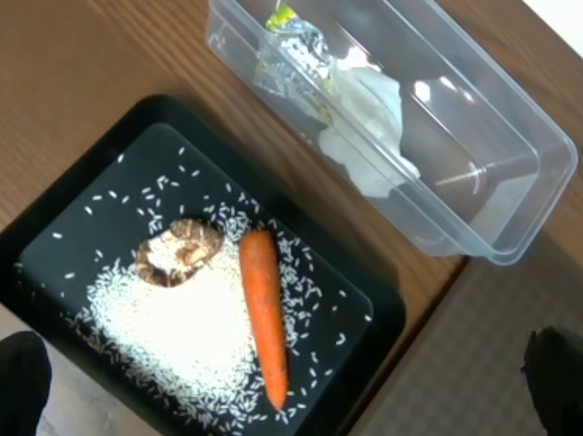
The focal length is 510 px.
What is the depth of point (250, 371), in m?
0.394
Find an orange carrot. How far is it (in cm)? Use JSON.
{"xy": [260, 268], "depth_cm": 38.8}
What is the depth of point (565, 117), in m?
0.548
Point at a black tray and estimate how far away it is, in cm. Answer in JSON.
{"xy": [158, 138], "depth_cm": 41.6}
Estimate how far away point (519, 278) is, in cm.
48.3
